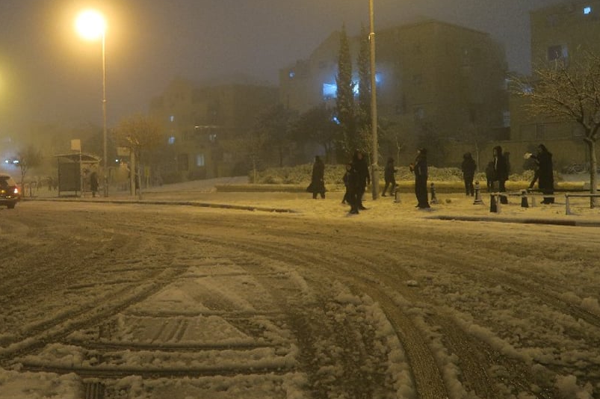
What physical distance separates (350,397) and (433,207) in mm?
14630

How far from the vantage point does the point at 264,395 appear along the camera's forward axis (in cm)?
367

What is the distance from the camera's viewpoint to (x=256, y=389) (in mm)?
3764

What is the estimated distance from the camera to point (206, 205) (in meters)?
22.7

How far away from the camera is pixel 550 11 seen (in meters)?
47.0

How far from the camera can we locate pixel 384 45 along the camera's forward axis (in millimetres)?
55520

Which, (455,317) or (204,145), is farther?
(204,145)

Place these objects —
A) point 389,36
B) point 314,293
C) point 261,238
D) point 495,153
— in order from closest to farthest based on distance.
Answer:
point 314,293, point 261,238, point 495,153, point 389,36

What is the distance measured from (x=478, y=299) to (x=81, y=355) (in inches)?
153

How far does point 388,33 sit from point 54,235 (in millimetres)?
47478

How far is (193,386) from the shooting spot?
12.6ft

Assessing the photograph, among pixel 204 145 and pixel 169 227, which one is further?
pixel 204 145

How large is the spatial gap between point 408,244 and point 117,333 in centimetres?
637

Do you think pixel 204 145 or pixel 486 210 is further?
pixel 204 145

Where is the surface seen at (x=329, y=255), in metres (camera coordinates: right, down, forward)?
(0.44, 0.85, 9.34)

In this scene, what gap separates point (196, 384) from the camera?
387 centimetres

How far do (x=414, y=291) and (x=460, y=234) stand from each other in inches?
210

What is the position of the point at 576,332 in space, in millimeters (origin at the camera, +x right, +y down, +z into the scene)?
(2214, 1059, 5069)

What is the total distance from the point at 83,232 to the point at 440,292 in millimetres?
9607

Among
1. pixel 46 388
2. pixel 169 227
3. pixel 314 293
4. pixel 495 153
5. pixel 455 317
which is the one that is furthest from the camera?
pixel 495 153

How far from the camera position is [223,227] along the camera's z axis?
14022mm

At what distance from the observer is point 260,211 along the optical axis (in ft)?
63.3

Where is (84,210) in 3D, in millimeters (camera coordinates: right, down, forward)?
(-8169, 418, 22132)
